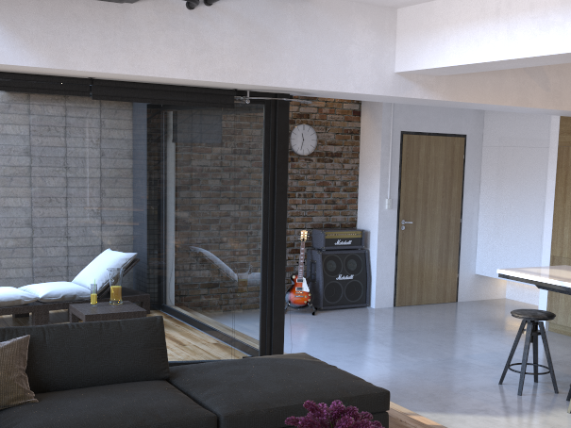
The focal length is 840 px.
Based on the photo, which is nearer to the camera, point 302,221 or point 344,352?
point 344,352

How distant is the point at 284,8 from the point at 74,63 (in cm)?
145

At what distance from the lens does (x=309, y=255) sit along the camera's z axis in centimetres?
995

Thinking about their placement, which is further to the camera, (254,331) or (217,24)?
(254,331)

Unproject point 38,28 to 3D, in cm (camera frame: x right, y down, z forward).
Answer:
(-139, -104, 497)

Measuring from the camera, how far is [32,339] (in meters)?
4.35

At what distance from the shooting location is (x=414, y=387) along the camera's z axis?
6.52 metres

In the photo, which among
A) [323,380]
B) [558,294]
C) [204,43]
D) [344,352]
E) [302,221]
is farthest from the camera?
[302,221]

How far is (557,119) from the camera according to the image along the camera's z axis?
8708 millimetres

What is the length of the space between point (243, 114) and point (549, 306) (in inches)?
172

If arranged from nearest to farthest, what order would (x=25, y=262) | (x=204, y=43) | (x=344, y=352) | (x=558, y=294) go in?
(x=204, y=43)
(x=25, y=262)
(x=344, y=352)
(x=558, y=294)

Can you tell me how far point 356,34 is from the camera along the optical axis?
594cm

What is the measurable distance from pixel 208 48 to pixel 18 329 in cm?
215

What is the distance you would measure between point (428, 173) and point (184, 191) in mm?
4684

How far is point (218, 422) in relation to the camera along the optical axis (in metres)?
4.08

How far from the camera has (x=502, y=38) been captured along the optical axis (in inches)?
201

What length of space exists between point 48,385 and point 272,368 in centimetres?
123

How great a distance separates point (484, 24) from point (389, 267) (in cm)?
512

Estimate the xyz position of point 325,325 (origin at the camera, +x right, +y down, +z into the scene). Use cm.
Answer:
(42, 120, 891)

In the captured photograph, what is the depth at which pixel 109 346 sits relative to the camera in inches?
177

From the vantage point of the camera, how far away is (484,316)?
31.6ft

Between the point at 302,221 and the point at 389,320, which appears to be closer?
the point at 389,320

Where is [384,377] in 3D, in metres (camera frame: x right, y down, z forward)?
(0.82, 1.36, 6.82)
